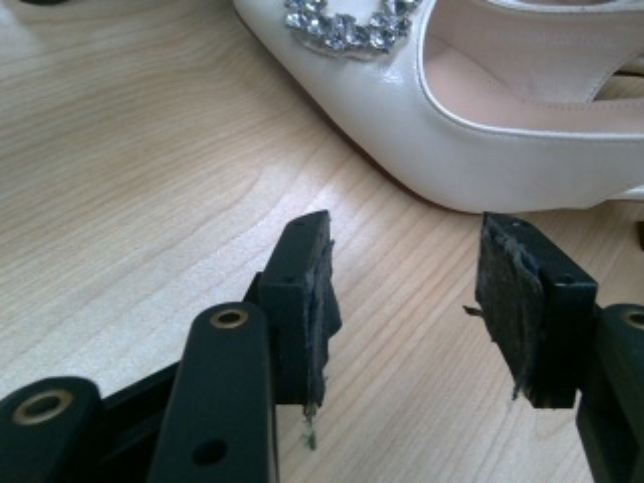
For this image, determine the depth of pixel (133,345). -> approx. 12.7 cm
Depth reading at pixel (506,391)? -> approx. 14.4 cm
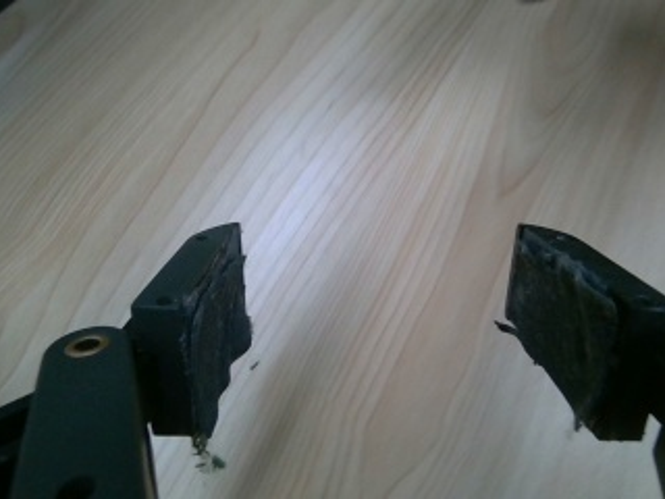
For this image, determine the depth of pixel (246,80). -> approx. 19.0 cm
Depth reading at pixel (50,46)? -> approx. 19.0 cm
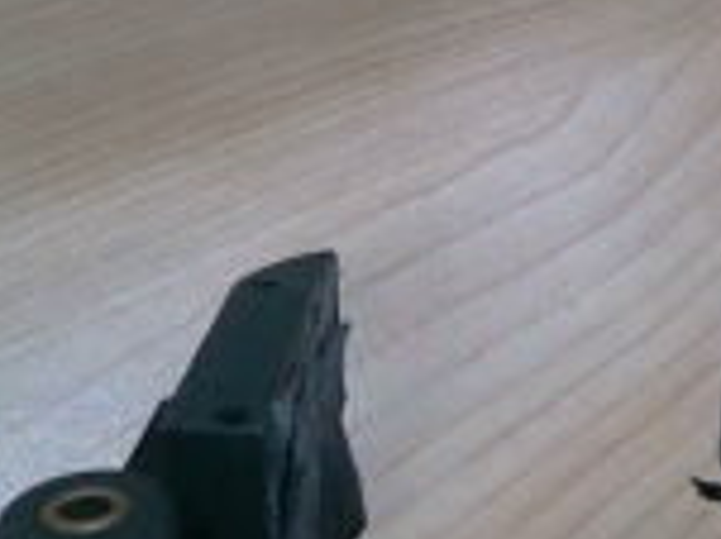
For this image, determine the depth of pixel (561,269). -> approx. 16.2 cm
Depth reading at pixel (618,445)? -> approx. 15.1 cm
